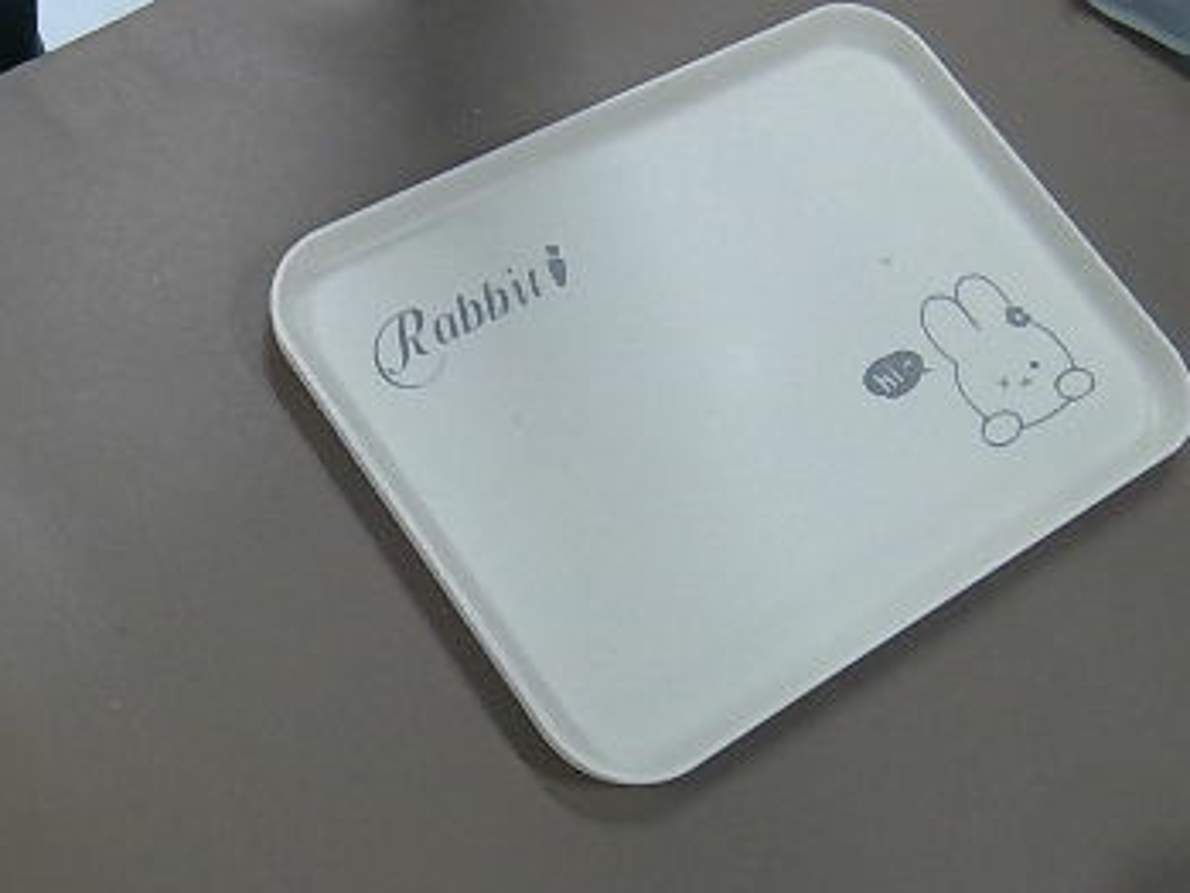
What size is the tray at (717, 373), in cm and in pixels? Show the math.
True size ≈ 22.2 cm
Edges: (575, 118), (907, 622)
Size in the image = √((907 − 575)² + (622 − 118)²) = 604 px
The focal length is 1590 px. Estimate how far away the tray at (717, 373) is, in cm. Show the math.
Depth = focal length × true size / size in the image = 1590 × 22.2 / 604 = 58.4 cm
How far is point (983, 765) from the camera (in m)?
0.534
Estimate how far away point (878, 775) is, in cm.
52.4
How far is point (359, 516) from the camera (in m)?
0.519
